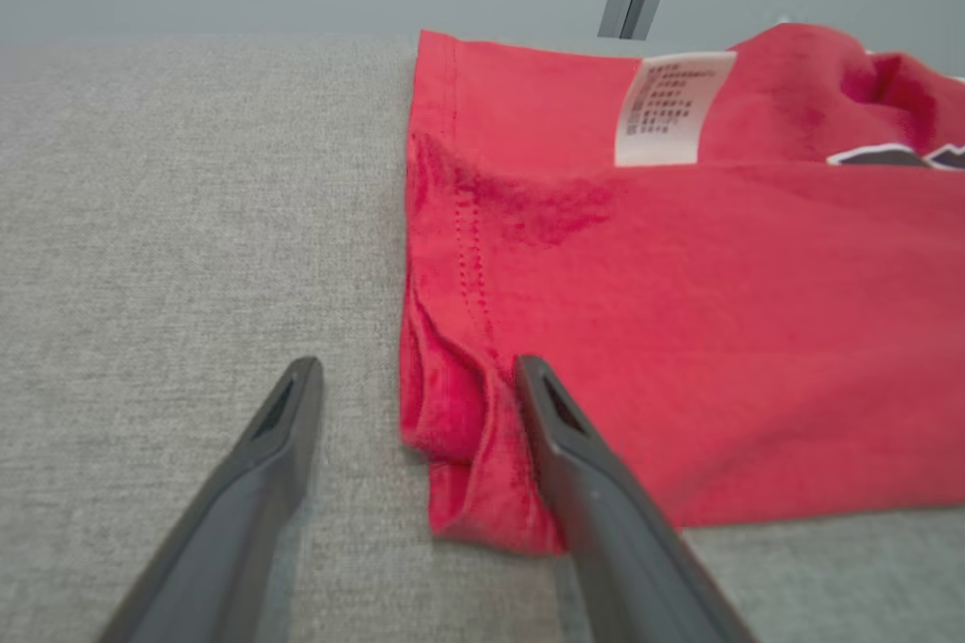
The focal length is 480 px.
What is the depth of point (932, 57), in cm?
60.3
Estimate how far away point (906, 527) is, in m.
0.094
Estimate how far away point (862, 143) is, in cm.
15.9
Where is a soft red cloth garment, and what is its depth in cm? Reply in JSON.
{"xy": [782, 300], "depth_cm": 11.9}
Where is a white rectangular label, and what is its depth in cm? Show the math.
Position in the image: (677, 81)
Edges: (647, 164), (689, 53)
Size in the image = √((689 − 647)² + (164 − 53)²) = 119 px
Physical size ≈ 3.0 cm
Depth = focal length × physical size ÷ size in the image = 480 × 3.0 ÷ 119 = 12.1 cm
